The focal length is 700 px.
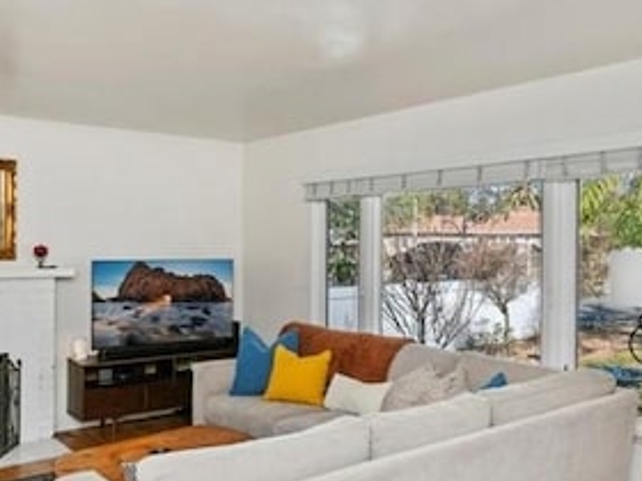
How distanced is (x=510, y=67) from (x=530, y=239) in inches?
42.2

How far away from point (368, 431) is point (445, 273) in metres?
2.51

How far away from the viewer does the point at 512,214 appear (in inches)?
170

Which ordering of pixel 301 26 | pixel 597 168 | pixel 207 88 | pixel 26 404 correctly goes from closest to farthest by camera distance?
pixel 301 26 < pixel 597 168 < pixel 207 88 < pixel 26 404

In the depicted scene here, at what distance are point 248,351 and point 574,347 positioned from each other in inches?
82.3

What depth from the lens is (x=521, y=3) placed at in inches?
108

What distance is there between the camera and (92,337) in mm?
5687

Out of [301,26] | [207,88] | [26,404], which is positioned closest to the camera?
[301,26]

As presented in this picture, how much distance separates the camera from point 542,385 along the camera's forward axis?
9.83ft

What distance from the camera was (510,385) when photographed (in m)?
3.20

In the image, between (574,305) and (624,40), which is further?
(574,305)

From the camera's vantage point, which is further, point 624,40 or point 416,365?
point 416,365

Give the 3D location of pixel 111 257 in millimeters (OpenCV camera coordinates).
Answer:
(-1708, 147, 5856)

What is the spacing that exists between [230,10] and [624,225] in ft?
7.66

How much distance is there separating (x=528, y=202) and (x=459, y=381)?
1.29 m

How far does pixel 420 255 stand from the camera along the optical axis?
16.2ft

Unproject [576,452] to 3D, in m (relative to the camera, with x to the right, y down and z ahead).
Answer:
(1.12, 0.92, 2.95)

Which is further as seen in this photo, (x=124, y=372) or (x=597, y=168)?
(x=124, y=372)

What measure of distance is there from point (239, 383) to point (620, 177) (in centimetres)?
269

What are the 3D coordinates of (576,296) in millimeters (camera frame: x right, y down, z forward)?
(1473, 324, 3919)

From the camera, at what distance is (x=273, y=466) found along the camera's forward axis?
7.07 ft

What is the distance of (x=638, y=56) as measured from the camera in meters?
3.46

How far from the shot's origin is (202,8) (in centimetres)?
288
